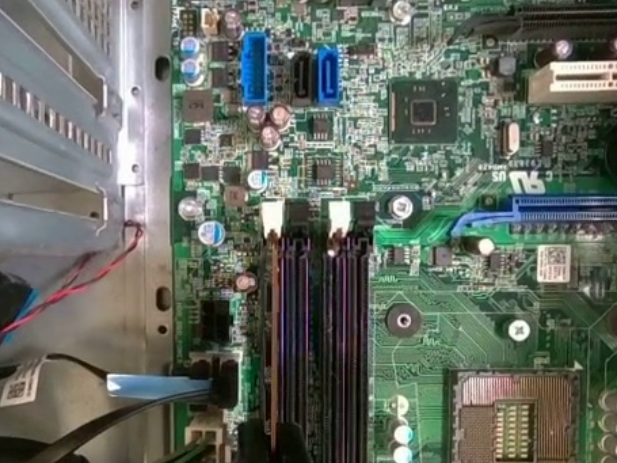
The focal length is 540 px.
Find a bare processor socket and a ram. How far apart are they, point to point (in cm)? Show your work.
Bare processor socket: pixel (511, 431), depth: about 18.5 cm
Ram: pixel (270, 350), depth: about 18.0 cm
Gap in the image plane: about 8.9 cm
Depth gap = 18.5 - 18.0 = 0.5 cm
Straight-line distance = sqrt(gap in the image plane^2 + depth gap^2) = sqrt(8.9^2 + 0.5^2) = 8.9 cm
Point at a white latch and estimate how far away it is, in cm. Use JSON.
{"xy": [273, 219], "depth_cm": 16.9}
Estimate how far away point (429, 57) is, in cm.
18.2
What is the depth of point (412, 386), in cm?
18.7
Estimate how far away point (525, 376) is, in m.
0.184
